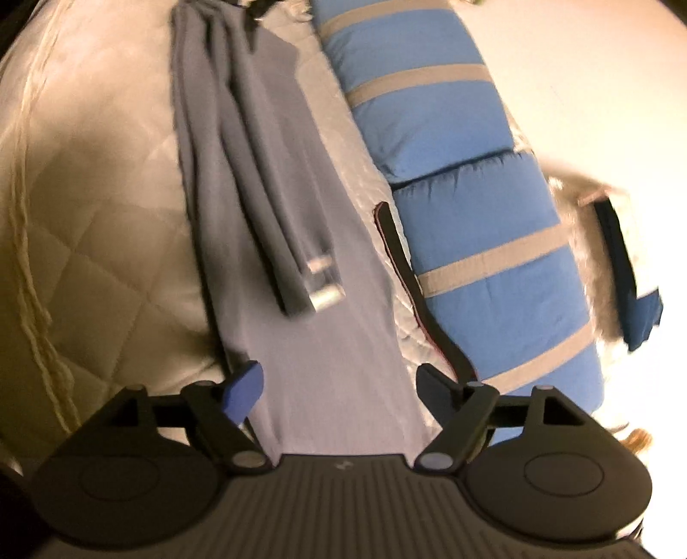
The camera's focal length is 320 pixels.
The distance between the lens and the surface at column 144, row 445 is 0.05 metres.
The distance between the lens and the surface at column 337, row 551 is 0.03 metres.
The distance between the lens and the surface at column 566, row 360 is 0.50 metres.
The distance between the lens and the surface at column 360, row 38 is 0.50 metres.
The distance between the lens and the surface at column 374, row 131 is 0.55 metres.
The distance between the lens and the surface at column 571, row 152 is 0.68 metres.
